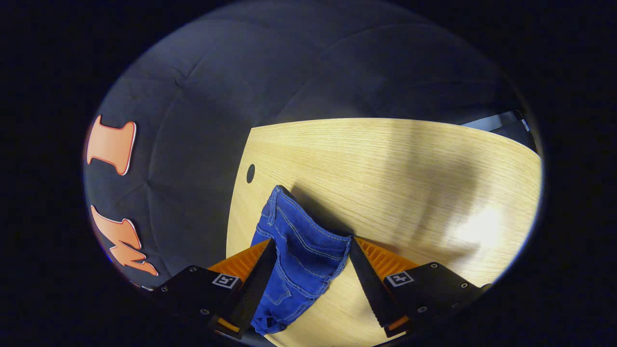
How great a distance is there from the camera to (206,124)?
495mm

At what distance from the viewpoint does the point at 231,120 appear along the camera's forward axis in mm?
570

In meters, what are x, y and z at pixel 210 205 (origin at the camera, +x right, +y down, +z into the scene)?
(-0.457, 0.149, 0.602)

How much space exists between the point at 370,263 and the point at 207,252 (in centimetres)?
89.0

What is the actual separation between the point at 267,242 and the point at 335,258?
0.073 metres

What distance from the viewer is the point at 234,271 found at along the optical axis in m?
0.077

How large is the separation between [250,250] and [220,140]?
2.029 ft

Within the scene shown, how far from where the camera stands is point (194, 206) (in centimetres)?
54.0

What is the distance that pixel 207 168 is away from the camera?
560 mm

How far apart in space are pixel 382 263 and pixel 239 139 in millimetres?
703

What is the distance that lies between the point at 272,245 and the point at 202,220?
0.664m

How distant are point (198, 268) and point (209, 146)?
0.627 metres

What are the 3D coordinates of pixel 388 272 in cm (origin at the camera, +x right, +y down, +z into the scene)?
(5.2, 7.0, 7.2)

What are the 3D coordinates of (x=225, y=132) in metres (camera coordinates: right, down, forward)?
(-0.361, -0.221, 0.572)

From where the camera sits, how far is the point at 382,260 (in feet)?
0.290

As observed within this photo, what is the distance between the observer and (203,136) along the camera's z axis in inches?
19.94

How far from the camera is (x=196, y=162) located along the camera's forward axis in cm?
51.4

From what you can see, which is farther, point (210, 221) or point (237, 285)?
point (210, 221)

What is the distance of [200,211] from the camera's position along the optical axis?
1.850ft
